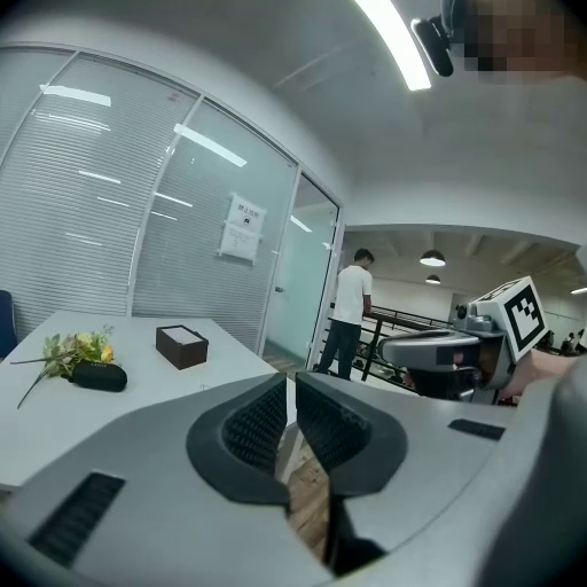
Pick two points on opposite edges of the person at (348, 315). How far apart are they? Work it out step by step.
Actual span ≈ 140.0 cm
Edge pixels: (338, 355), (366, 248)
Apparent span = sqrt((366 - 338)^2 + (355 - 248)^2) = 111 px
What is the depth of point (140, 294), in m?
0.862
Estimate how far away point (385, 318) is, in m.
2.067
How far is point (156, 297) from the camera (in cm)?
93.9
